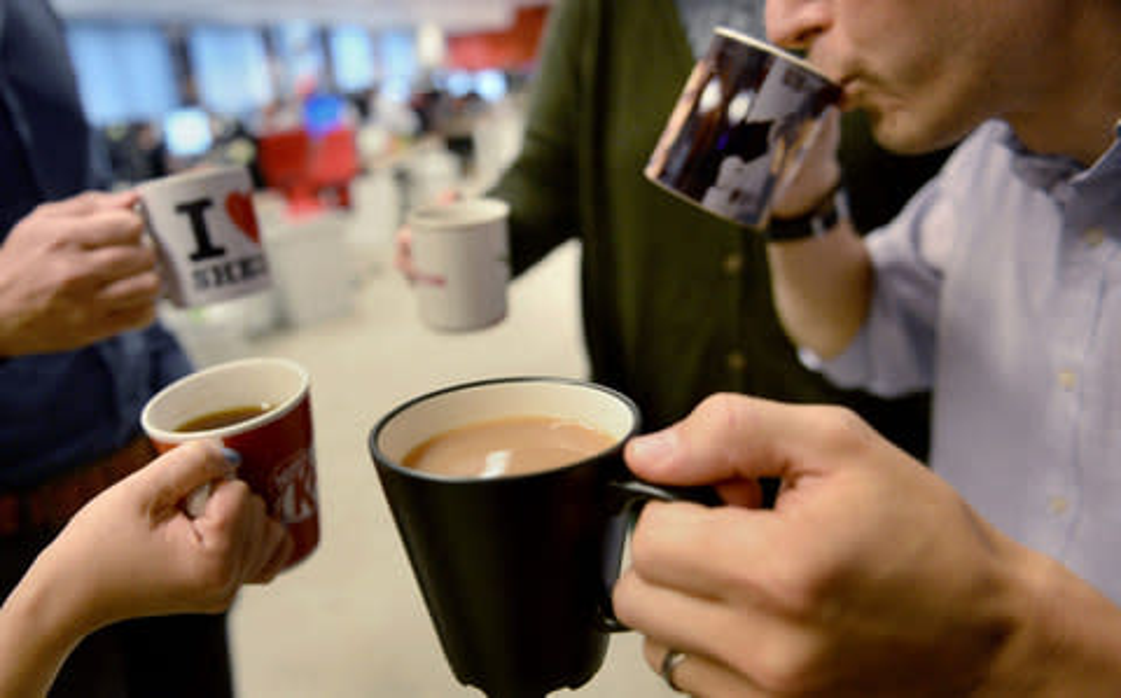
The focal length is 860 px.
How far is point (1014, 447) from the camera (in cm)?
60.4
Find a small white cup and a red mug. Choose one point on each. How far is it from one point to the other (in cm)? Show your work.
Small white cup: at (206, 234), depth ~ 59.1 cm
Red mug: at (251, 433), depth ~ 36.8 cm
Offset across the image ~ 15.9 cm
Depth offset = 59.1 - 36.8 = 22.3 cm
Total distance = sqrt(offset across the image**2 + depth offset**2) = sqrt(15.9**2 + 22.3**2) = 27.4 cm
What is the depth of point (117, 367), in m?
0.638
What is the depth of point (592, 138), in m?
0.846
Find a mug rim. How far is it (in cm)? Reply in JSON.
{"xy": [505, 477], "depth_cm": 30.0}
